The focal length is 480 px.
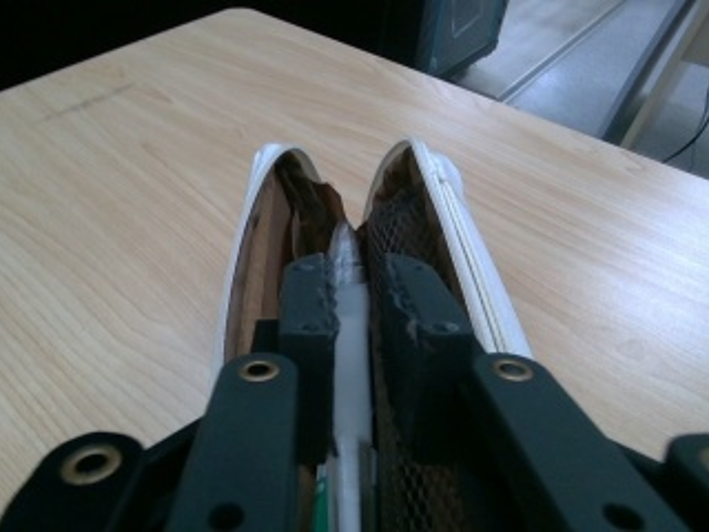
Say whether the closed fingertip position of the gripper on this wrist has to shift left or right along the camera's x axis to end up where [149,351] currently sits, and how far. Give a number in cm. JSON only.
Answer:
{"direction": "left", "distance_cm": 10.4}

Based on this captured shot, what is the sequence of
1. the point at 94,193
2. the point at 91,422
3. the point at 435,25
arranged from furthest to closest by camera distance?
the point at 435,25 > the point at 94,193 > the point at 91,422

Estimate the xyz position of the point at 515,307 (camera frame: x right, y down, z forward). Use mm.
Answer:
(89, 23, 275)

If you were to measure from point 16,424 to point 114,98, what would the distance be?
11.60 inches

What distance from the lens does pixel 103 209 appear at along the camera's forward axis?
30.5 centimetres

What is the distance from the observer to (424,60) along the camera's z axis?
1.449 meters

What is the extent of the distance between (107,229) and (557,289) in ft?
0.902

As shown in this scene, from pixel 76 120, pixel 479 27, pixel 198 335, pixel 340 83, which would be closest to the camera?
pixel 198 335

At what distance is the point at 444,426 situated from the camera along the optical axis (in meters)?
0.078

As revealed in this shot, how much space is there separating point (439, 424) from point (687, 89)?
214.2cm

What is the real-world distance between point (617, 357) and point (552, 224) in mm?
100

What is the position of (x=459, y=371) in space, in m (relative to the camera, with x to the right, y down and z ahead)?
(0.016, 0.016, 0.076)

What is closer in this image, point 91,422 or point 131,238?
point 91,422

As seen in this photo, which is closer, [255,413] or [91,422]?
[255,413]

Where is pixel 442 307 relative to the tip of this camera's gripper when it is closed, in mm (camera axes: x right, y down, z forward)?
(15, 0, -31)

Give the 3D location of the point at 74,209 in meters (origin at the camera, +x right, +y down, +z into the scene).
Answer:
(-0.185, -0.037, 0.304)

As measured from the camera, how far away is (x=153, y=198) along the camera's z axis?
315 mm

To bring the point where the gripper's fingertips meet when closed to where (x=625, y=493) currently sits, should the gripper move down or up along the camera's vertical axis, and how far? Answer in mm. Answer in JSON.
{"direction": "down", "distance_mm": 17}

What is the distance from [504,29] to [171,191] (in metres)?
2.180

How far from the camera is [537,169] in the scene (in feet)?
1.201

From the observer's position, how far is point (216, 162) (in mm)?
346

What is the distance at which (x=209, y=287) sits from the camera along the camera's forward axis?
268 mm

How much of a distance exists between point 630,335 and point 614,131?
4.824ft

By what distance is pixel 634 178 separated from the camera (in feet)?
1.203

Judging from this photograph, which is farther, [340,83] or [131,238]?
[340,83]

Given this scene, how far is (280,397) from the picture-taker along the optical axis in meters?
0.063

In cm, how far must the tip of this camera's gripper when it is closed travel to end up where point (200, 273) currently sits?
18.5
